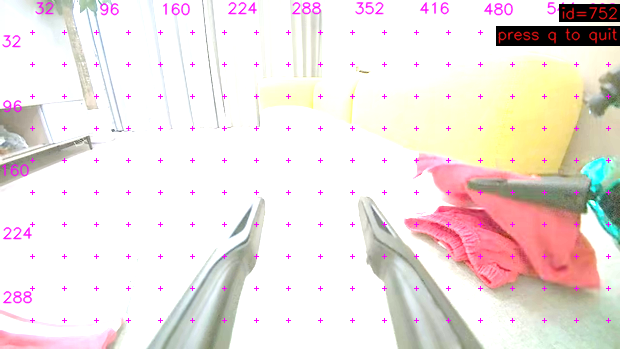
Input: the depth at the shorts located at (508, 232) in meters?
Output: 0.22
